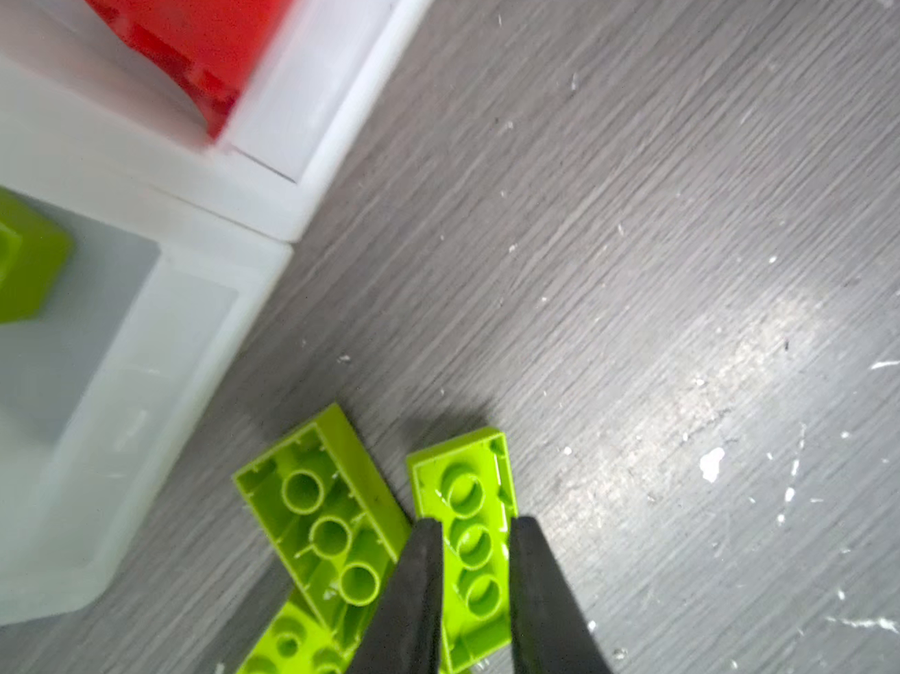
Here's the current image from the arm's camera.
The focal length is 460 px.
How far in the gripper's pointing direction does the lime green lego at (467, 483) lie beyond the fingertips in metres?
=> approx. 0.043 m
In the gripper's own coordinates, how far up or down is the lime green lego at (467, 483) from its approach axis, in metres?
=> 0.031 m down
